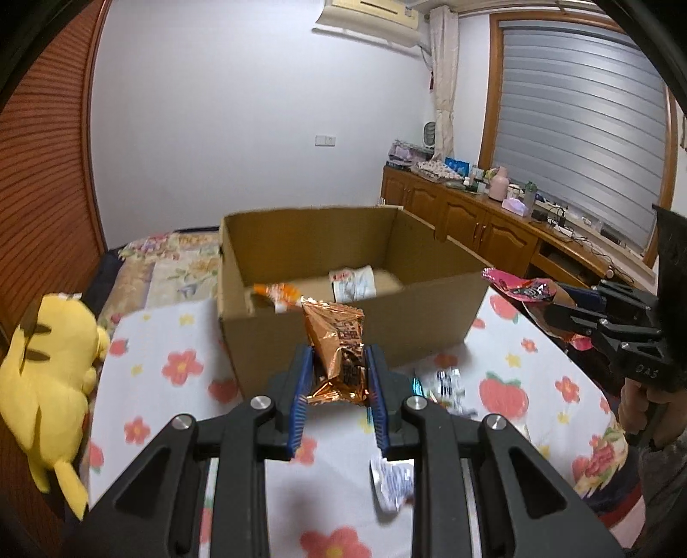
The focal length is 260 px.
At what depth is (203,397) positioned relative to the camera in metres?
0.236

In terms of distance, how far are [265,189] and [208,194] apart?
0.448m

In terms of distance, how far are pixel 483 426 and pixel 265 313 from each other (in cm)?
15.5

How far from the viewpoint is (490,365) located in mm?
311

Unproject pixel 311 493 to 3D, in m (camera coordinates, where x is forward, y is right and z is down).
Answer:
(0.170, -0.025, 0.175)

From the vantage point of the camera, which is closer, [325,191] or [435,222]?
[435,222]

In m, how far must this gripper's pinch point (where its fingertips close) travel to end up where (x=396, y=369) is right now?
0.195

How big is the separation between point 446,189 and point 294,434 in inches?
73.17

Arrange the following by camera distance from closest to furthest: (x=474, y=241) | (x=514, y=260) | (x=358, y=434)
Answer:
1. (x=358, y=434)
2. (x=514, y=260)
3. (x=474, y=241)

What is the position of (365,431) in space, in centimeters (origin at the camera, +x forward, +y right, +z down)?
(22.9, 2.3, 14.3)

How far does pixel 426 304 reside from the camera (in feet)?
0.824

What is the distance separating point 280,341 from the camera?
0.203m

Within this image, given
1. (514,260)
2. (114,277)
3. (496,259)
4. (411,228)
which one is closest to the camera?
(411,228)

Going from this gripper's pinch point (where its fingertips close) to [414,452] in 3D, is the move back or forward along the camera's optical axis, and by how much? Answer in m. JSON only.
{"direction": "back", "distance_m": 0.067}

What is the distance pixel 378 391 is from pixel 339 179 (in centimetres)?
225.8

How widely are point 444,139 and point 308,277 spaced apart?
1.994 m

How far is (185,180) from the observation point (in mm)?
1588

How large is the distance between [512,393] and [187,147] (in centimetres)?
210.6

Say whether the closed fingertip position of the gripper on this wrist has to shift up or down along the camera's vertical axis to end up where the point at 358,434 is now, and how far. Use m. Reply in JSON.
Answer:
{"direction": "down", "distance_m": 0.110}

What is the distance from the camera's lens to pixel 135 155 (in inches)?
50.44

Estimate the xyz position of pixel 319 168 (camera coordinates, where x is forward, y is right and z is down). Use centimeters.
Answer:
(200.2, -18.1, -95.7)

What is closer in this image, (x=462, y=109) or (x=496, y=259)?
(x=496, y=259)

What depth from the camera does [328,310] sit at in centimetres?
13.4

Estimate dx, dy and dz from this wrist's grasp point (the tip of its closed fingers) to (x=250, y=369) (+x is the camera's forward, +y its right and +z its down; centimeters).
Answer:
(7.8, -7.7, 3.8)

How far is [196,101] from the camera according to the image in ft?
4.243

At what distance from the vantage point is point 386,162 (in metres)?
2.206

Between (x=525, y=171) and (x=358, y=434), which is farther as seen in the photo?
(x=525, y=171)
